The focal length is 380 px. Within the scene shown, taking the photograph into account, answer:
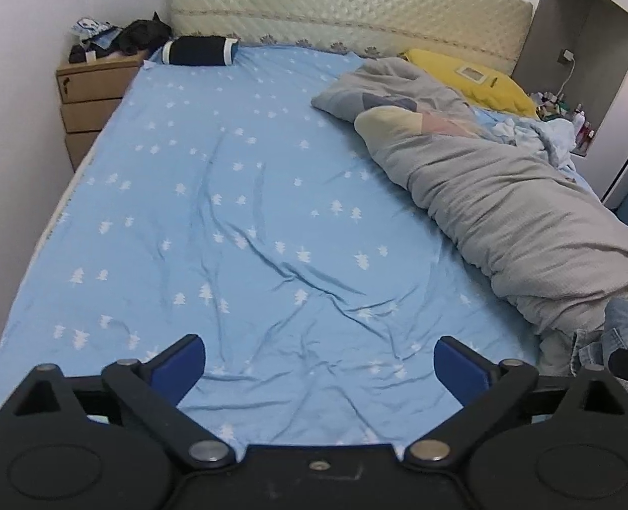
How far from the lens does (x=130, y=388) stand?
0.080m

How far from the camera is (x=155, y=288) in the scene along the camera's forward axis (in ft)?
1.974

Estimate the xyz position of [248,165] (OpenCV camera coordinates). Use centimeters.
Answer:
(-15.5, -21.1, 86.0)

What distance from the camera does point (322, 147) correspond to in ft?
3.112

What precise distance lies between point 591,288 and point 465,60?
4.739 ft

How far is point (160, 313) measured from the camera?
1.882 ft

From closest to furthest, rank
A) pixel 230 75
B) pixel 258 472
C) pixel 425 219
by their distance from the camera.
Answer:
pixel 258 472 < pixel 425 219 < pixel 230 75

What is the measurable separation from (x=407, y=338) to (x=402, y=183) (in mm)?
367

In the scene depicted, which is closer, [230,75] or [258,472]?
[258,472]

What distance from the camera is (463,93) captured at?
134.0 cm

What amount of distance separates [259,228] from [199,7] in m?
1.183

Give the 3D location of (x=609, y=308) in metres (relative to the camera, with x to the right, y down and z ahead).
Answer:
(0.423, 0.077, 0.413)

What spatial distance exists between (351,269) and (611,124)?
5.650 ft

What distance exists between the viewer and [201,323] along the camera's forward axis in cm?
57.3

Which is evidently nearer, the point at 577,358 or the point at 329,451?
the point at 329,451

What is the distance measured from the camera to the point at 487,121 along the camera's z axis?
1214mm

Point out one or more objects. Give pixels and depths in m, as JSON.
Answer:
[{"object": "dark roll", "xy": [199, 51], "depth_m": 1.222}, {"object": "blue star-print sheet", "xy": [235, 220], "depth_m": 0.731}, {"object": "grey duvet", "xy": [512, 210], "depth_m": 0.618}, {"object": "yellow pillow", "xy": [466, 82], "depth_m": 1.356}, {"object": "cream headboard", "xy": [351, 13], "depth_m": 1.360}, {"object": "wooden nightstand", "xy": [92, 96], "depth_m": 1.215}]

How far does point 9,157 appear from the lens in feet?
3.032
